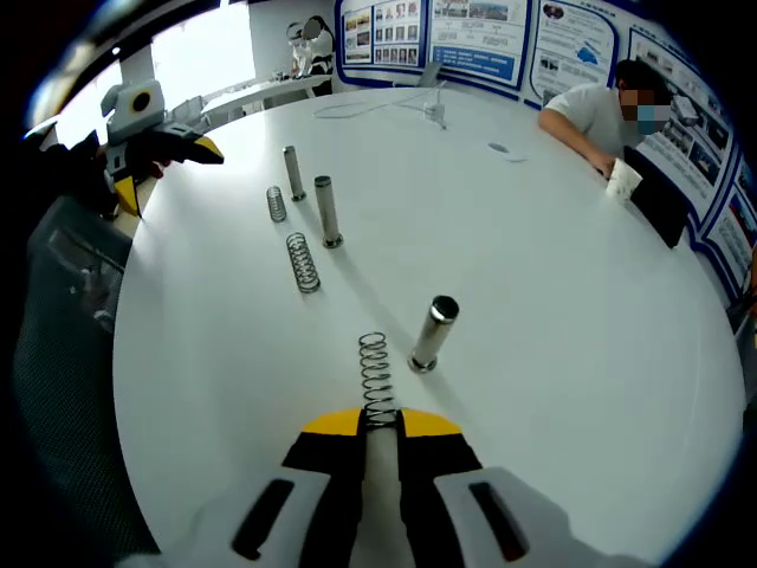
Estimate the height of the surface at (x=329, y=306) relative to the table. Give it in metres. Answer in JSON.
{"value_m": 0.000}
